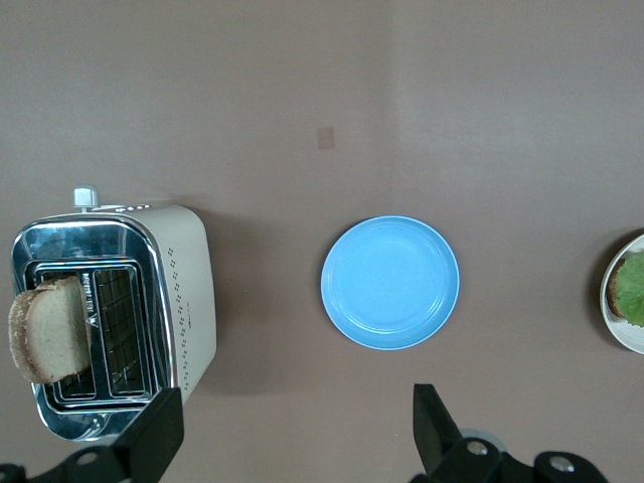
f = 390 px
Q1. distance between the bread slice @ (47,332) and the toaster @ (139,259)? Answer in a sentence.
A1. That's roughly 109mm.

Q2. So how long's the bread slice @ (47,332)? Tell me briefly.
A2. Probably 96mm.

Q3. What depth would a depth sensor at the camera report for the toaster @ (139,259)? Tell me briefly.
A3. Roughly 386mm from the viewpoint.

